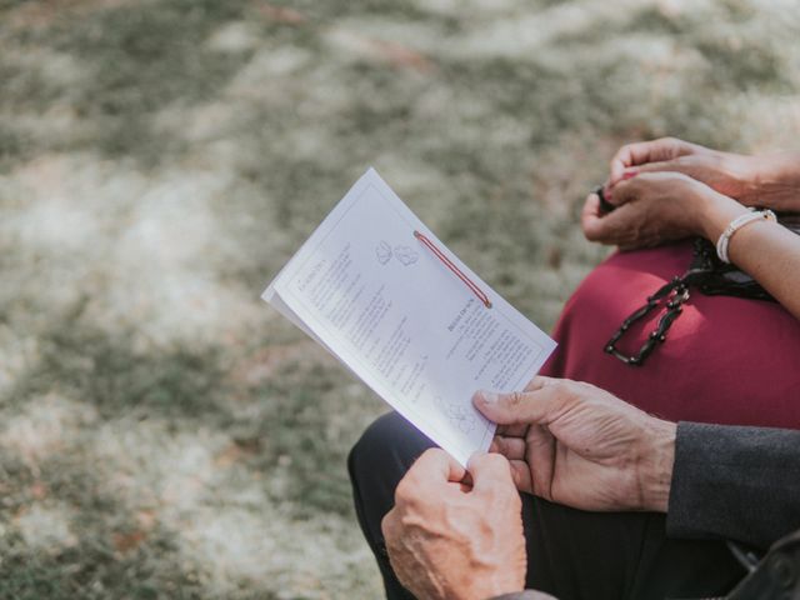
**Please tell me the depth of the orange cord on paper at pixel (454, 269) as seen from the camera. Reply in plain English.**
That's 97.8 centimetres.

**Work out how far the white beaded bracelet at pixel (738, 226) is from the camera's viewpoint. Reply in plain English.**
The depth is 102.9 centimetres.

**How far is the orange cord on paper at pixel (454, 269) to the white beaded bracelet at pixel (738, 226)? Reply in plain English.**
My estimate is 23.8 centimetres.

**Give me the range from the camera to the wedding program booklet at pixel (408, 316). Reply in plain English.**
Its depth is about 94.6 centimetres.

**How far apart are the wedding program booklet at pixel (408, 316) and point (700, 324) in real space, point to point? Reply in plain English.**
The distance is about 23.4 centimetres.

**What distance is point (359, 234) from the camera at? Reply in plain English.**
That's 94.3 centimetres.

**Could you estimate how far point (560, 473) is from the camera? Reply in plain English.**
That's 97.6 centimetres.

